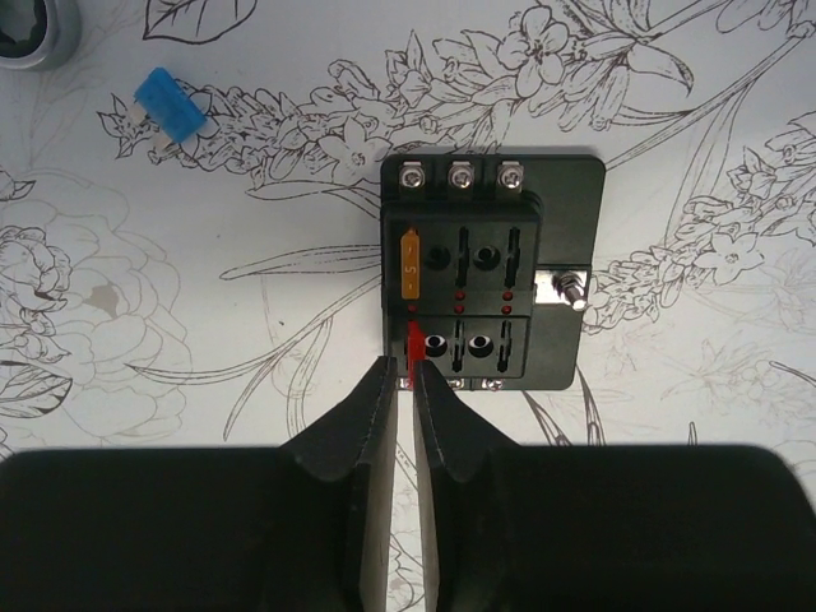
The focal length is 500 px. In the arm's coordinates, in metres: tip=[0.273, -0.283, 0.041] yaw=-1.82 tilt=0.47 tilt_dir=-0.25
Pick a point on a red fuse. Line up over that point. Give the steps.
Red fuse: at (415, 334)
Spot straight below the gripper: (389, 346)
Offset right in the picture: about 0.009 m
Offset up in the picture: about 0.006 m
Picture right, in the arm's axes = (cos(yaw), sin(yaw)) = (cos(-1.82), sin(-1.82)) = (-0.247, -0.969)
Picture up, in the arm's axes = (-sin(yaw), cos(yaw)) = (0.969, -0.247)
Move = offset right * picture right + offset up * picture up = 0.009 * (-0.247, -0.969) + 0.006 * (0.969, -0.247) = (0.004, -0.010) m
New position = tip + move = (0.273, -0.283) + (0.004, -0.010) = (0.277, -0.293) m
Length of the move = sqrt(0.004^2 + (-0.010)^2) = 0.011 m
Lined up already (within 0.02 m)? 0.011 < 0.02, so yes
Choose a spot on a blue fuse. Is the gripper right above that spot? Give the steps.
Blue fuse: at (162, 101)
Spot straight below the gripper: (389, 346)
Offset right in the picture: about -0.068 m
Offset up in the picture: about 0.074 m
Picture right, in the arm's axes = (cos(yaw), sin(yaw)) = (cos(-1.82), sin(-1.82)) = (-0.247, -0.969)
Picture up, in the arm's axes = (-sin(yaw), cos(yaw)) = (0.969, -0.247)
Move = offset right * picture right + offset up * picture up = -0.068 * (-0.247, -0.969) + 0.074 * (0.969, -0.247) = (0.089, 0.048) m
New position = tip + move = (0.273, -0.283) + (0.089, 0.048) = (0.362, -0.235) m
Length of the move = sqrt(0.089^2 + 0.048^2) = 0.101 m
Lined up (within 0.02 m)? 0.101 >= 0.02, so no
